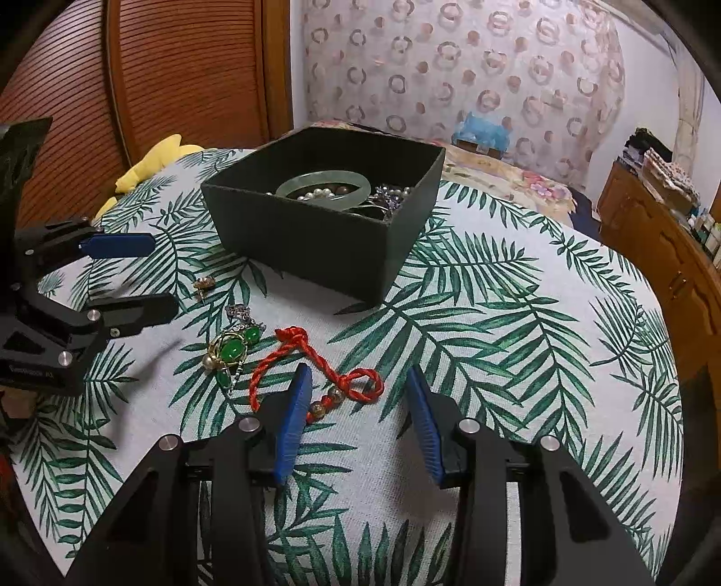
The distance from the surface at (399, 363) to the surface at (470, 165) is 1.173 m.
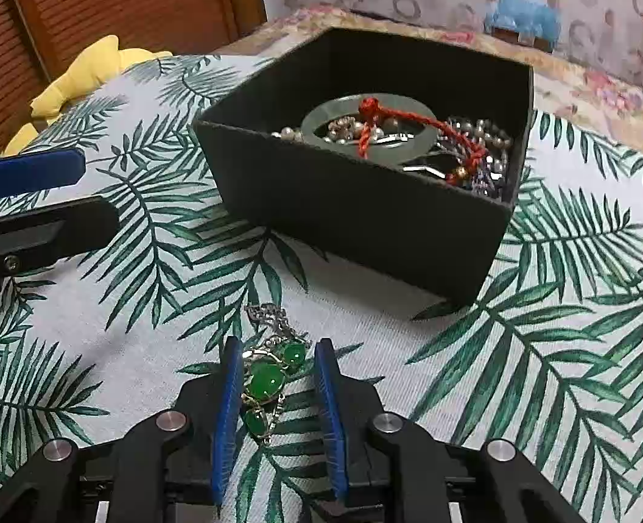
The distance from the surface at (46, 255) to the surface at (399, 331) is 0.125 m.
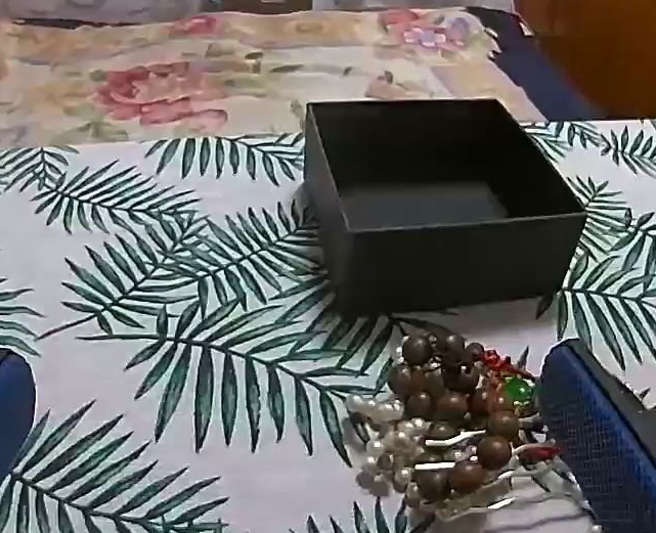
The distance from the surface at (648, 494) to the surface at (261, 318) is 0.254 m.
